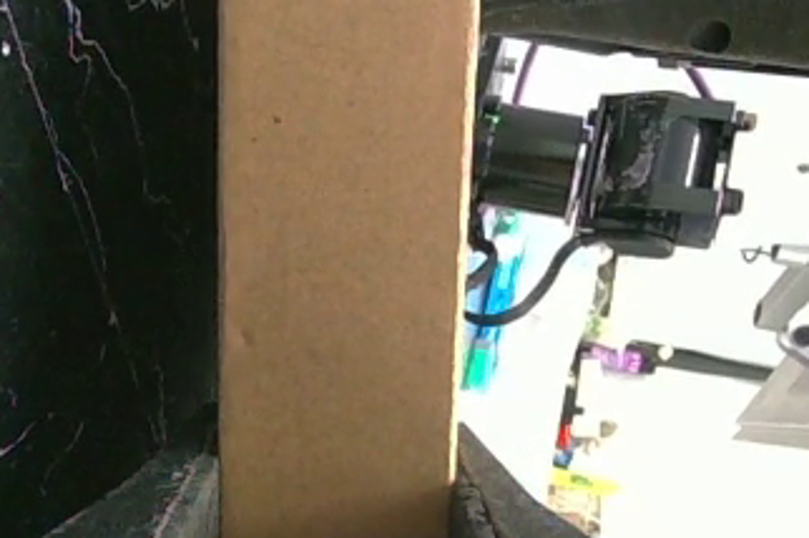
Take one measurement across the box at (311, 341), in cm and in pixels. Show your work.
Actual span: about 2.7 cm
Endpoints: (222, 341), (458, 341)
Span in pixels = 458 - 222 = 236 px
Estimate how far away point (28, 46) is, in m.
0.114
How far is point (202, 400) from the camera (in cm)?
20.0
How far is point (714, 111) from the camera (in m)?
0.527
